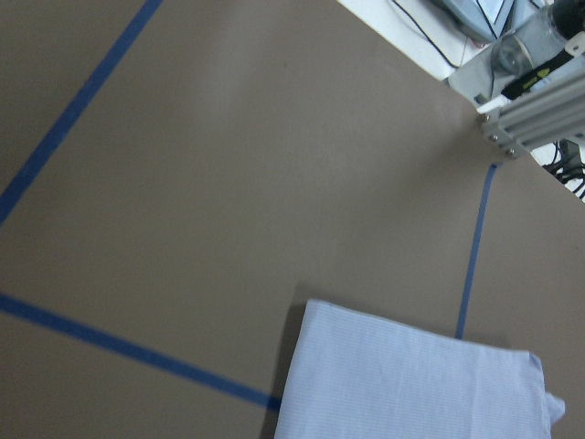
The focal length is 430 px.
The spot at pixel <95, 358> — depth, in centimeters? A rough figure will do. 27 centimeters
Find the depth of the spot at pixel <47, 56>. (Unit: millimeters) 294 millimeters
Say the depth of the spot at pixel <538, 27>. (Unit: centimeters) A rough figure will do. 53 centimeters
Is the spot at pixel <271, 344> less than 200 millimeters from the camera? no
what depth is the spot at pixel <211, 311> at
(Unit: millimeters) 311 millimeters
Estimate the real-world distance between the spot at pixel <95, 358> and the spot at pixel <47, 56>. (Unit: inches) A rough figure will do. 8 inches
